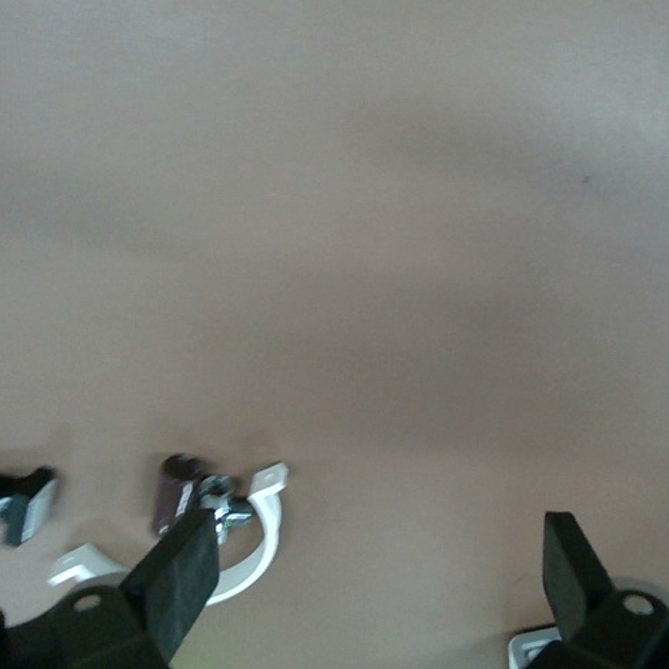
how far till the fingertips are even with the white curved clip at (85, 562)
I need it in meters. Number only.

0.255

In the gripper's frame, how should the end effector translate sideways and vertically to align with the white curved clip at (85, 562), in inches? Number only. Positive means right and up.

(-9.8, -5.6)

